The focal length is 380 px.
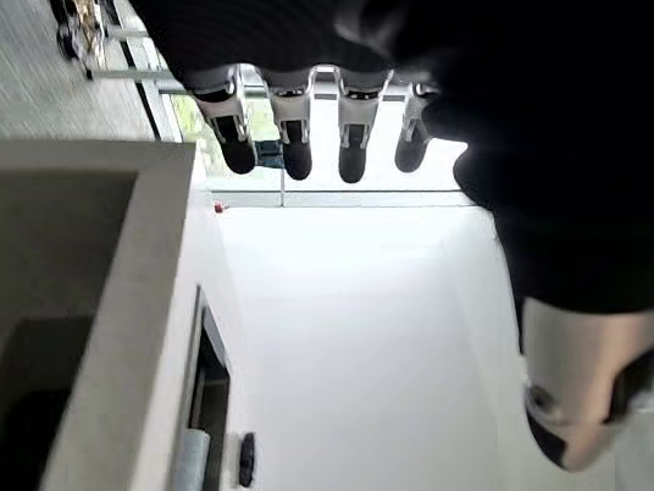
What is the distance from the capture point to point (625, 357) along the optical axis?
5.2cm

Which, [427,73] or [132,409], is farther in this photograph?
[132,409]

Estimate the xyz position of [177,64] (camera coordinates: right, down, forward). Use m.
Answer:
(-0.033, -0.040, 0.088)

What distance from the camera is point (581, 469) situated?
72mm

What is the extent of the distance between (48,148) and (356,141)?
377 millimetres

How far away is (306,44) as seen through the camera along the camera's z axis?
77 mm

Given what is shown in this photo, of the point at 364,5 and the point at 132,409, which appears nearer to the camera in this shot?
the point at 364,5

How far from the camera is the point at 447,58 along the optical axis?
5.0 cm

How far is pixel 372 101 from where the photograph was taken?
0.127m

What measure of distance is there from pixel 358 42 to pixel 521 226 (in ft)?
0.142

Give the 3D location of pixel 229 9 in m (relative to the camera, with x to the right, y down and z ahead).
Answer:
(-0.017, -0.041, 0.068)

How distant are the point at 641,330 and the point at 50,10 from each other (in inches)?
77.25

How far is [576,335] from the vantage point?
0.178ft

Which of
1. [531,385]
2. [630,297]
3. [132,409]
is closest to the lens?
[630,297]

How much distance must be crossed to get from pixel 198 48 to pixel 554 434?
10.3 cm

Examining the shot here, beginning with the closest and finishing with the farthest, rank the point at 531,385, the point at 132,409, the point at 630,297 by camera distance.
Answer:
the point at 630,297 < the point at 531,385 < the point at 132,409

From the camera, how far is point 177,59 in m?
0.086

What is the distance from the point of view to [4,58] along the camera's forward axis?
4.047 feet

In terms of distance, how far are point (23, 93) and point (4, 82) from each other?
0.103 metres

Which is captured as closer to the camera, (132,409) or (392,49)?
(392,49)

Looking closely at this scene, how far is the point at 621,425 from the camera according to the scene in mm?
65

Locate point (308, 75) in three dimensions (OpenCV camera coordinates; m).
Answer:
(-0.005, -0.049, 0.112)
